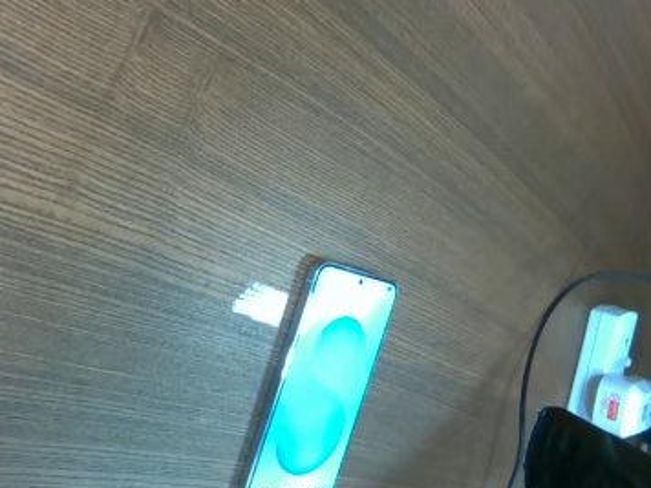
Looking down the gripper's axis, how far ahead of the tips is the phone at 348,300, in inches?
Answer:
8.2in.
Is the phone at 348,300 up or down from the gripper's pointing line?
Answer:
Down.
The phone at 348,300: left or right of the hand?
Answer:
Right.
